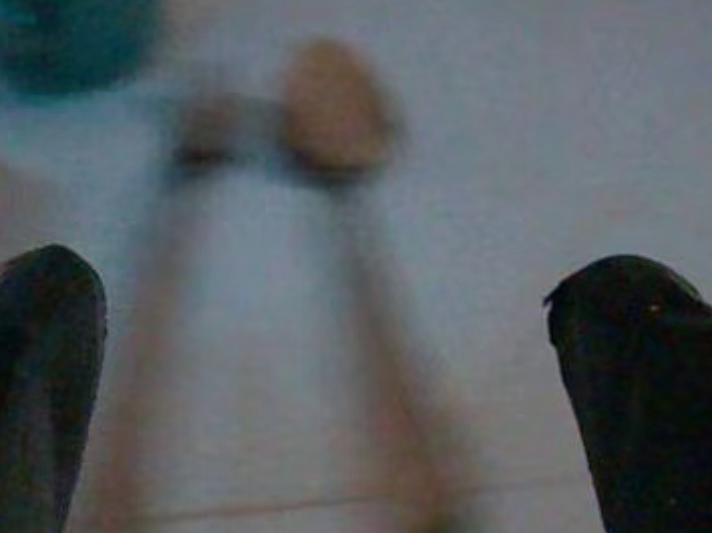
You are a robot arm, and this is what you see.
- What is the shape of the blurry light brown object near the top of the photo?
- Roughly oval
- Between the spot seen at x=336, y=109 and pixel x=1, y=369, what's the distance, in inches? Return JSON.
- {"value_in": 8.9}
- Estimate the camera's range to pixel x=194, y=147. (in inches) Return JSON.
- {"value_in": 10.4}
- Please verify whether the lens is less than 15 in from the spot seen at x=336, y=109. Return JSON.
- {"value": true}
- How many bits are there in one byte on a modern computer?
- Eight bits
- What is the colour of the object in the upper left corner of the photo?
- The object in the upper left corner is teal.
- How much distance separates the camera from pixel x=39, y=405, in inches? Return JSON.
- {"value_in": 2.9}
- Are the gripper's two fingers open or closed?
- Open
